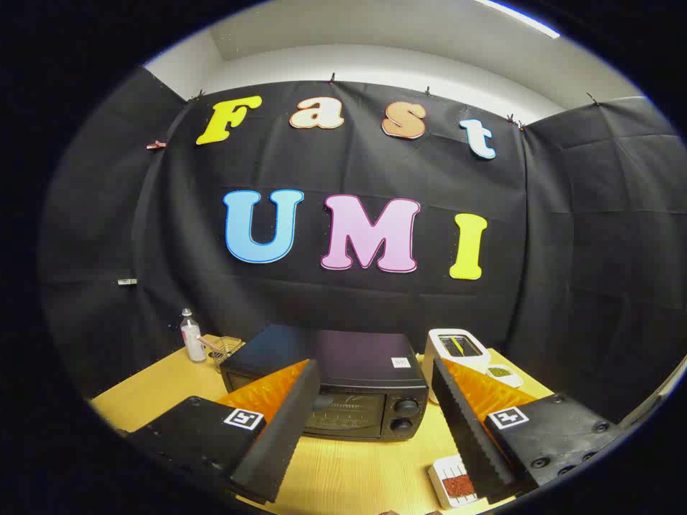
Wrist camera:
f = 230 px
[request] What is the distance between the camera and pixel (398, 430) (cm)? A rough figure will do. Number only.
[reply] 25
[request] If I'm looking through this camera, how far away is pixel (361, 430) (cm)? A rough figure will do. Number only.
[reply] 28
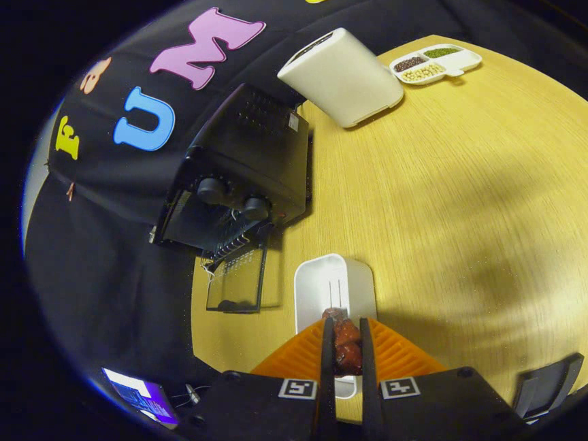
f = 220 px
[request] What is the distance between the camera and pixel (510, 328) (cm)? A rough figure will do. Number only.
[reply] 9
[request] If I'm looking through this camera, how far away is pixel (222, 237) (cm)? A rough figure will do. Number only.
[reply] 47
